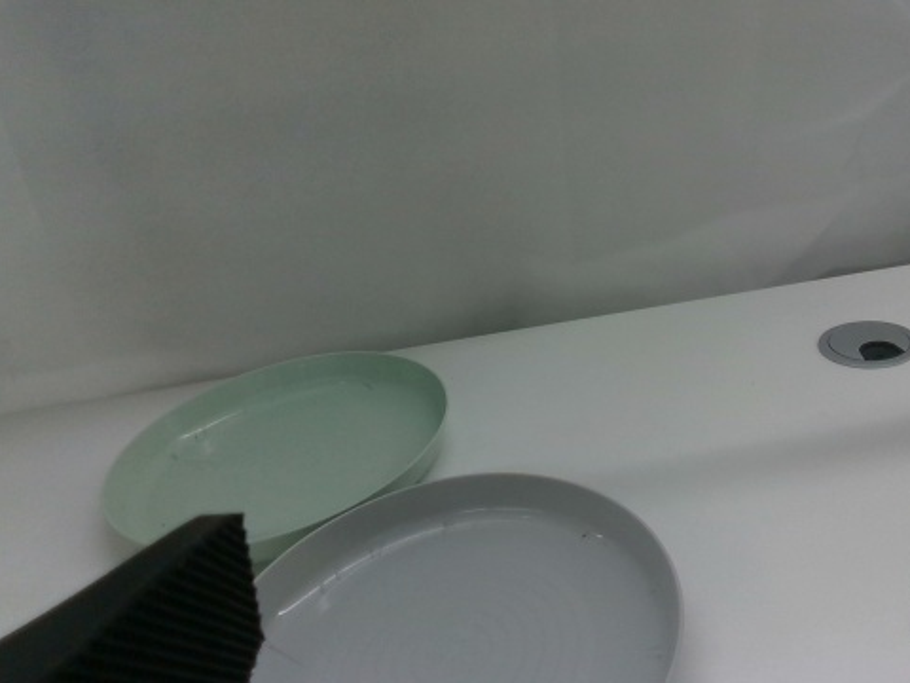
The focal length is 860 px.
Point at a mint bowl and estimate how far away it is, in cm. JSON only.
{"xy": [275, 446], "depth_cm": 51.3}
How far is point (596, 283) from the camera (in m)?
0.629
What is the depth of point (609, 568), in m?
0.369
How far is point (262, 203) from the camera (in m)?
0.560
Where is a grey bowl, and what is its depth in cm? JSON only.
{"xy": [484, 579], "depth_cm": 37.4}
